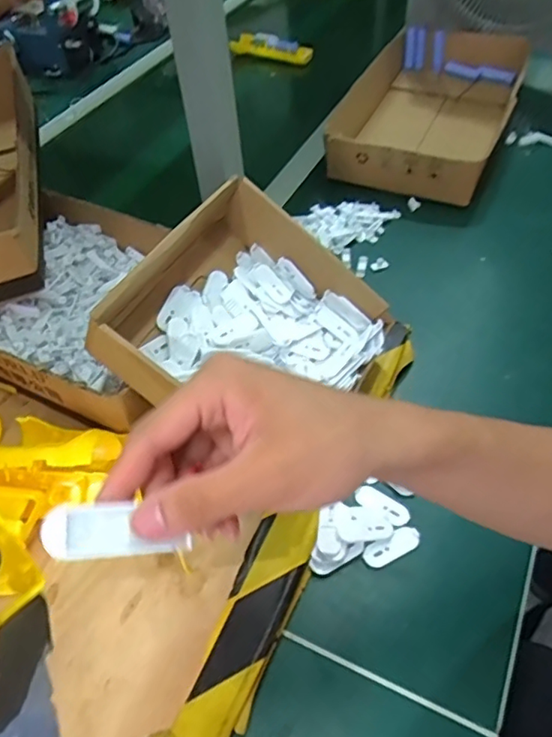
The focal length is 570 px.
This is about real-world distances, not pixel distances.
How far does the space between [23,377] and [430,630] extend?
415 millimetres

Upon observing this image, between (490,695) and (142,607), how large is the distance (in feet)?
0.861

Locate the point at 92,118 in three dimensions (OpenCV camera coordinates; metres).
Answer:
(-0.357, -0.486, 1.112)

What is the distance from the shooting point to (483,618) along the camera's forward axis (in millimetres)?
446

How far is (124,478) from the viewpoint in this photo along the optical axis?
0.790 feet

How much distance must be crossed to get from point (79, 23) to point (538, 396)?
3.580ft

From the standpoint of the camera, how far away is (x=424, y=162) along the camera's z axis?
0.752 m

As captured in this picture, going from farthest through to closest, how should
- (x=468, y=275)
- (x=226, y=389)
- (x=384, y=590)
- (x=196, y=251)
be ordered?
1. (x=468, y=275)
2. (x=196, y=251)
3. (x=384, y=590)
4. (x=226, y=389)

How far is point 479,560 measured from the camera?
1.528 feet

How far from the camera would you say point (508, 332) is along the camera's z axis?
0.604 meters

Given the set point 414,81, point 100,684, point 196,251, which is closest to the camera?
point 100,684

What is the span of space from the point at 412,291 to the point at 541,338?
14.7 cm

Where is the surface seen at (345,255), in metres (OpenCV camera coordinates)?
(0.087, -0.141, 0.716)

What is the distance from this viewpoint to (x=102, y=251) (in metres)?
0.672

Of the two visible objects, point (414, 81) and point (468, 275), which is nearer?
point (468, 275)

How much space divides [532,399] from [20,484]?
504mm

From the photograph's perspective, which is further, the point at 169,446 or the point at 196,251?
the point at 196,251

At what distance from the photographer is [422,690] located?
0.406 metres

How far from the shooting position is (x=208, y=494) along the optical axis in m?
0.227

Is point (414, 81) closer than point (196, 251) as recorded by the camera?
No

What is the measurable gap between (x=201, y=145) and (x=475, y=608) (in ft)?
1.705

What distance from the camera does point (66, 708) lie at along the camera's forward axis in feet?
1.292

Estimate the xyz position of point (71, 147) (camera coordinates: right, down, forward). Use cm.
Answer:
(-41.6, -44.9, 116.4)
